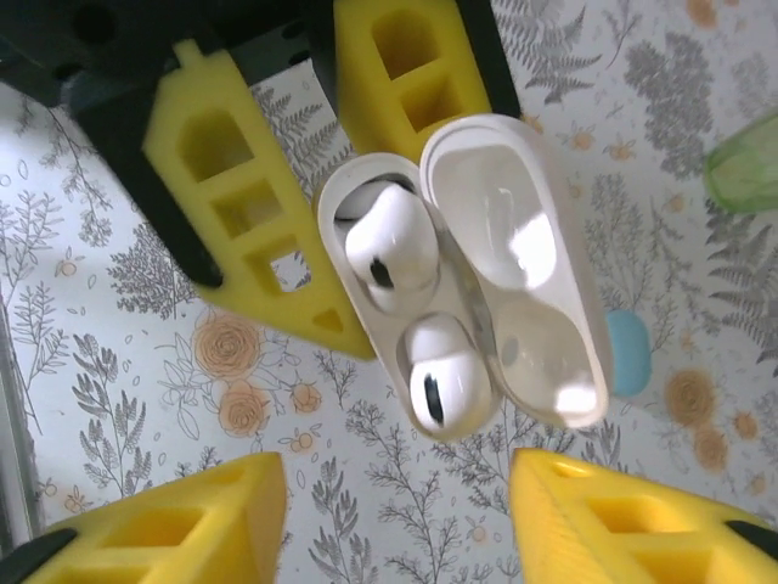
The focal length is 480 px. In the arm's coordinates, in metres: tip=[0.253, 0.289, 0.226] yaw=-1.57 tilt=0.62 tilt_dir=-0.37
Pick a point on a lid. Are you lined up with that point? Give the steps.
Lid: pixel (517, 231)
Going straight down, the gripper lands at: (309, 396)
Gap right in the image ~ 0.013 m
Gap up in the image ~ 0.042 m
Image right, in the arm's axes = (cos(yaw), sin(yaw)) = (cos(-1.57), sin(-1.57)) = (0.001, -1.000)
Image up, in the arm's axes = (-sin(yaw), cos(yaw)) = (1.000, 0.001)
Move = gap right * image right + gap up * image up = 0.013 * (0.001, -1.000) + 0.042 * (1.000, 0.001) = (0.042, -0.013) m
New position = tip + move = (0.253, 0.289) + (0.042, -0.013) = (0.295, 0.276) m
Distance to move = sqrt(0.042**2 + (-0.013)**2) = 0.044 m
Lined up (within 0.02 m)? 0.044 >= 0.02, so no
